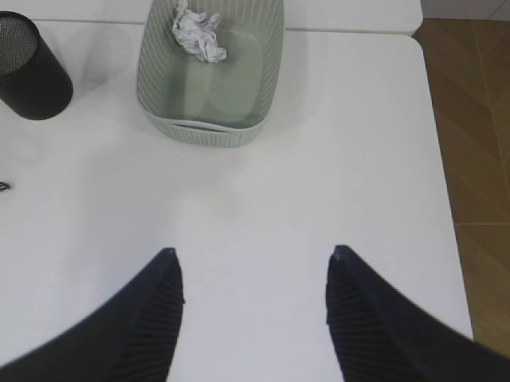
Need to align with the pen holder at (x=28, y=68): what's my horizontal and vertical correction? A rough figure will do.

left by 23 centimeters; up by 1 centimeter

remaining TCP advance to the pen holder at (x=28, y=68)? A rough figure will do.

~33 centimeters

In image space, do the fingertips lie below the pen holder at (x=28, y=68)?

yes

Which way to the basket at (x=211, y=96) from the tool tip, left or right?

left

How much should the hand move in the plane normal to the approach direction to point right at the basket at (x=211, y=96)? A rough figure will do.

left by 5 centimeters; down by 5 centimeters

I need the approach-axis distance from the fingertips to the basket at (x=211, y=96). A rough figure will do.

~42 centimeters

